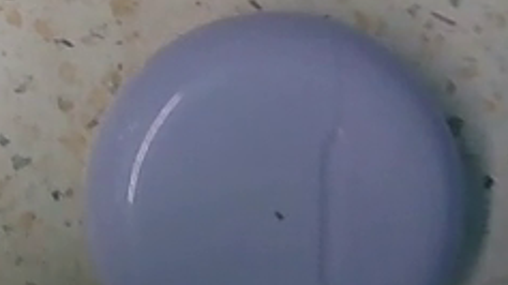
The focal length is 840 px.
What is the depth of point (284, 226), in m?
0.10
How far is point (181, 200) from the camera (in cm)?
10.3
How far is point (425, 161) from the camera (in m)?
0.11
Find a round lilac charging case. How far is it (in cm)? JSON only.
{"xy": [275, 183], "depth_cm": 10.3}
